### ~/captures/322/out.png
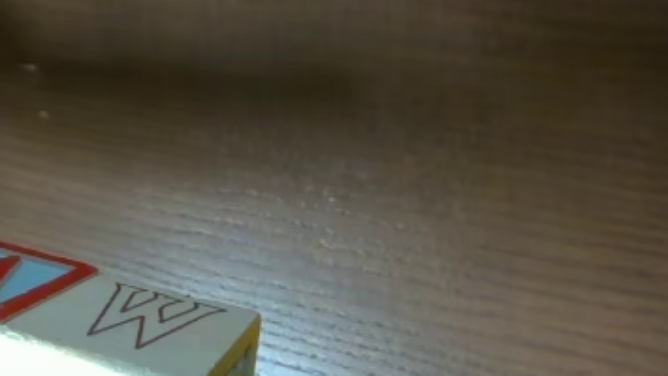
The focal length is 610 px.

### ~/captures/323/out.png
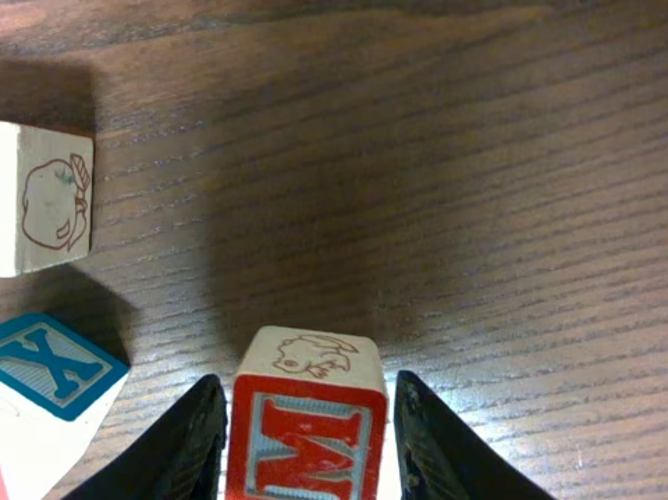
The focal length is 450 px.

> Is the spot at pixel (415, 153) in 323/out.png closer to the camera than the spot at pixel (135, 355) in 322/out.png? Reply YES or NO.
NO
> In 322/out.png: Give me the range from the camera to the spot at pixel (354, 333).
195 mm
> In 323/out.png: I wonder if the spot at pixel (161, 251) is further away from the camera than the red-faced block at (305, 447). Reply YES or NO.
YES
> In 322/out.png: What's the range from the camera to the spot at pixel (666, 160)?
186 mm
